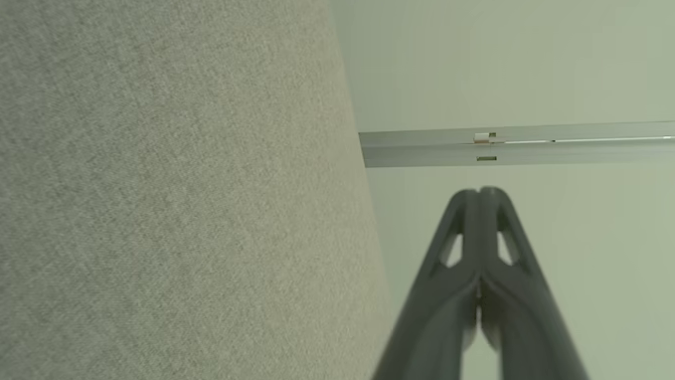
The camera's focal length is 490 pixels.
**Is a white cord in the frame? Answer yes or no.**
No.

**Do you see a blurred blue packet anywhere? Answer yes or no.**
No.

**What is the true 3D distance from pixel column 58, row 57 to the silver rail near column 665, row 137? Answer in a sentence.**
I'd say 31.4 inches.

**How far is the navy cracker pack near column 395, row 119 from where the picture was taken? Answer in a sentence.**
I don't see any navy cracker pack in this image.

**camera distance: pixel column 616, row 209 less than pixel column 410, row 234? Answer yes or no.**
Yes.

